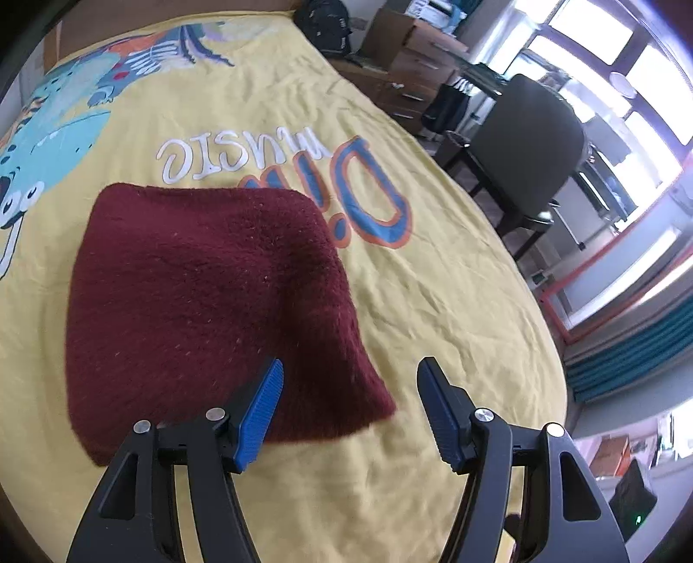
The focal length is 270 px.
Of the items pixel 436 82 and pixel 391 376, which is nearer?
pixel 391 376

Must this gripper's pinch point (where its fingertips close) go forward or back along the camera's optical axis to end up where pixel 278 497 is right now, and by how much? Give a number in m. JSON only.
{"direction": "forward", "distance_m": 0.037}

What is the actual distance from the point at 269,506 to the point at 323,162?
0.431 meters

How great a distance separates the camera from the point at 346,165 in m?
0.386

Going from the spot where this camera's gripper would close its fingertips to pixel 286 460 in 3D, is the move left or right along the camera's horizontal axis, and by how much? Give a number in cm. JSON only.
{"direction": "left", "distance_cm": 5.3}

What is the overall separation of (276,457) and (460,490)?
0.686ft

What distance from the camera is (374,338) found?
265 mm

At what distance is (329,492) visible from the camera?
18.3 centimetres

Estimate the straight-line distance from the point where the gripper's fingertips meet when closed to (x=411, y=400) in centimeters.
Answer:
15.5

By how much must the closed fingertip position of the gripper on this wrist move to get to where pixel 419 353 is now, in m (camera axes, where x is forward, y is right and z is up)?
(0.144, 0.075, -0.033)

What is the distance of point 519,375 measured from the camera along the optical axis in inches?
12.36

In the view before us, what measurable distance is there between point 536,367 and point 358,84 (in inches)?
62.26

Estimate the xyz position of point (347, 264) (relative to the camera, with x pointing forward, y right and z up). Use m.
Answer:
(0.292, -0.003, 0.028)

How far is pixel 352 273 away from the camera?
290 mm

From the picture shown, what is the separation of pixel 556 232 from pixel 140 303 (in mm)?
1651

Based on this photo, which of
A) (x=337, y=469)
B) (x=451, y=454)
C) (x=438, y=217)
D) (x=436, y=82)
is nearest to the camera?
(x=451, y=454)

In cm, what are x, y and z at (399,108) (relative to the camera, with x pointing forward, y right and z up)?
(142.0, 32.6, 119.7)

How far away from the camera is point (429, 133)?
1.696 metres

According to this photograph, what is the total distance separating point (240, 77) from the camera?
0.475 m

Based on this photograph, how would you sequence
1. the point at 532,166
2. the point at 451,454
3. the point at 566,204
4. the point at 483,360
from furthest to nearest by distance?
the point at 566,204 > the point at 532,166 > the point at 483,360 > the point at 451,454

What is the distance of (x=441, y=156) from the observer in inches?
55.70

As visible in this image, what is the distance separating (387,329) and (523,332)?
259 millimetres

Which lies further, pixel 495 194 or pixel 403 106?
pixel 403 106

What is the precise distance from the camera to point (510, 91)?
61.4 cm

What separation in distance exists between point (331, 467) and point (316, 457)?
17 millimetres

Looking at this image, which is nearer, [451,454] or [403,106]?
[451,454]

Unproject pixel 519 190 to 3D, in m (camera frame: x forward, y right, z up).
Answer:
(0.767, 0.615, 0.363)
